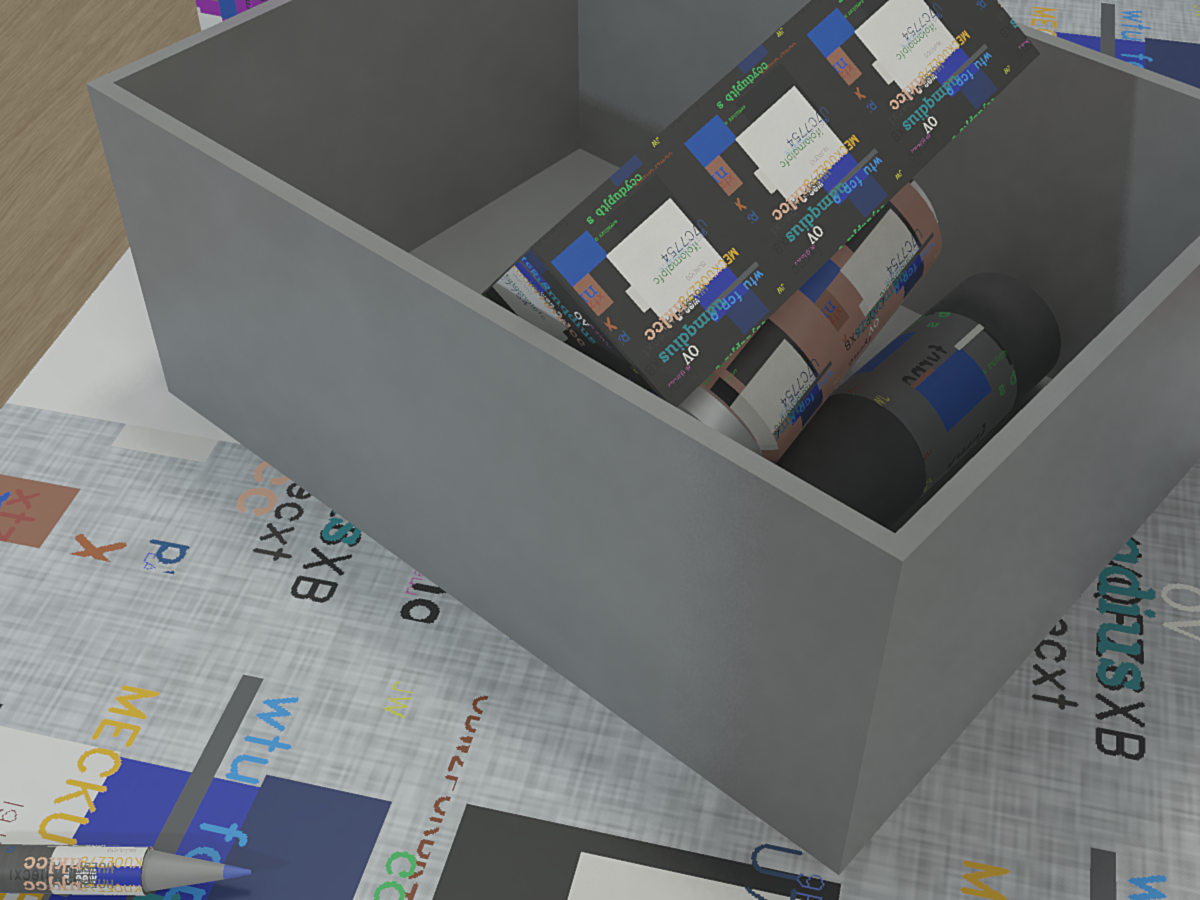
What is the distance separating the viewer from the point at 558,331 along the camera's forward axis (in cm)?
52.5

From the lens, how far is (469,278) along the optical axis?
0.800 m

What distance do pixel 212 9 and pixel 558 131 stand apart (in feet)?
0.718

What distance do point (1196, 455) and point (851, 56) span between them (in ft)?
0.917

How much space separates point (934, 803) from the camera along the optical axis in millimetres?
569

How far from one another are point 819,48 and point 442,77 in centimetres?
28.7

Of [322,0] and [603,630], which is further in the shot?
[322,0]

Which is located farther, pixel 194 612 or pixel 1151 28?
pixel 1151 28

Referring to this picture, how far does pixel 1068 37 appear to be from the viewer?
3.255ft

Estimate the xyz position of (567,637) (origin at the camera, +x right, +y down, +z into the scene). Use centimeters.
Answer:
(-1.3, 7.4, 59.2)

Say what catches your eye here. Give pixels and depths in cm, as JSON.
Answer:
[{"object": "box", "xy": [760, 184], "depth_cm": 52.4}]

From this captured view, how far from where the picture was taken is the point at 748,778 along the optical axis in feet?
1.818

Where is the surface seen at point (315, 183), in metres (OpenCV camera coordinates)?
(-0.140, -0.131, 0.739)

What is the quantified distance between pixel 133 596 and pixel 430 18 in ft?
1.039

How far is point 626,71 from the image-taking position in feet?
2.722

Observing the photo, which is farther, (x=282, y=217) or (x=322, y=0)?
(x=322, y=0)

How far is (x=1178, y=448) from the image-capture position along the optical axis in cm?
65.5

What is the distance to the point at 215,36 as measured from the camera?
0.651 metres
